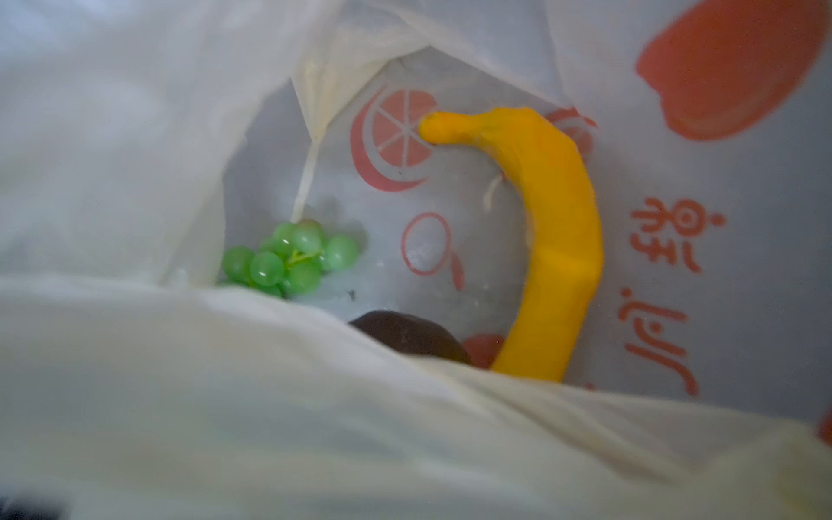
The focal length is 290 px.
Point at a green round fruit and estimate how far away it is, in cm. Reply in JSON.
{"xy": [267, 264], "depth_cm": 16.6}
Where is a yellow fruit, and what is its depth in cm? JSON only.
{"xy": [535, 154], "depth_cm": 12.7}
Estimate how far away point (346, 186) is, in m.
0.190
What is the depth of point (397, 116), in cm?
18.3
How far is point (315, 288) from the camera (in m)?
0.179
